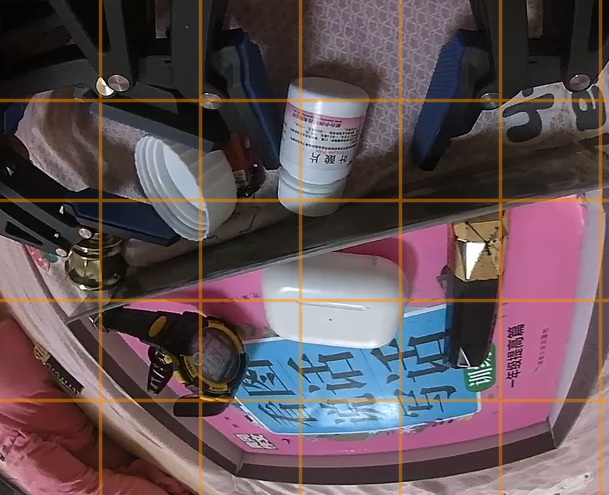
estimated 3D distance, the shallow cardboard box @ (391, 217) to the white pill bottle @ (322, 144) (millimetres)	32
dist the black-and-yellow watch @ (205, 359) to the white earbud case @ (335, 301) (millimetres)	75
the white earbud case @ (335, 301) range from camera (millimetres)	118
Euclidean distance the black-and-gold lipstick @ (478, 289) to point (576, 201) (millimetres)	57
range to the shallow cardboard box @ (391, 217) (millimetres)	95
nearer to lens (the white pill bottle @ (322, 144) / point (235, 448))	white pill bottle @ (322, 144)
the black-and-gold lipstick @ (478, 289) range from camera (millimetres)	102
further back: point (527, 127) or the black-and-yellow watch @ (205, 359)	black-and-yellow watch @ (205, 359)
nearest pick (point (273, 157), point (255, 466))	point (273, 157)
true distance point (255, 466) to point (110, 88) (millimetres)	327
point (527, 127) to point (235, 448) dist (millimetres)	346
